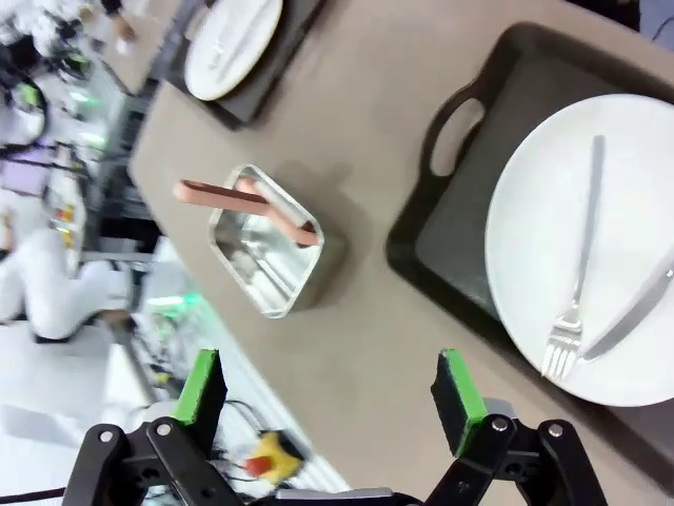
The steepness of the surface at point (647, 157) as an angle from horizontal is 8 deg.
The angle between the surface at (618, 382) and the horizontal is 18 deg.
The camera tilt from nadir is 37 deg.
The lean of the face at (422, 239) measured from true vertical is 89 deg.
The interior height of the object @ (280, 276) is 5.5 centimeters.
